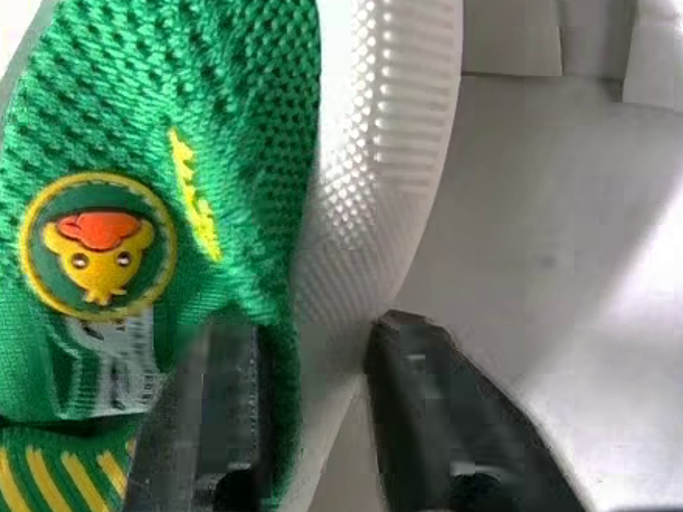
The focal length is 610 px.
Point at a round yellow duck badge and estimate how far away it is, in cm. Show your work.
Pixel: (98, 236)
Edges: (19, 246), (176, 246)
Span in pixels = 176 - 19 = 157 px
Actual span ≈ 2.8 cm
Depth = focal length · actual span / span in pixels = 610 · 2.8 / 157 = 10.9 cm
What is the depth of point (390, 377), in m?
0.086
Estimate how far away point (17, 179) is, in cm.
10.3
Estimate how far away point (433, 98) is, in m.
0.092
